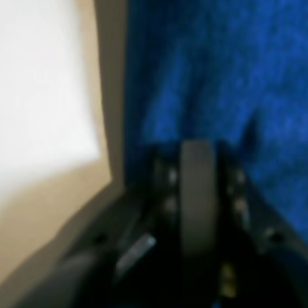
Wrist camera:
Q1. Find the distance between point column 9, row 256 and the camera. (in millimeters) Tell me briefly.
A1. Seen from the camera, point column 9, row 256 lies at a depth of 112 millimeters.

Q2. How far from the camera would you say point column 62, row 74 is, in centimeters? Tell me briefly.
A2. From the lens, point column 62, row 74 is about 12.2 centimeters away.

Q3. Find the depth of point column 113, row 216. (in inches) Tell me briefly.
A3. Along the camera's viewing axis, point column 113, row 216 is 3.7 inches out.

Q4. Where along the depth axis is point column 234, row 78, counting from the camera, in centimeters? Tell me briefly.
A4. Looking through the camera, point column 234, row 78 is about 12.6 centimeters away.

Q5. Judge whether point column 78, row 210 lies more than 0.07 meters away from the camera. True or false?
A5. true

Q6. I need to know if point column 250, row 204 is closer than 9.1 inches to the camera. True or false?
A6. true

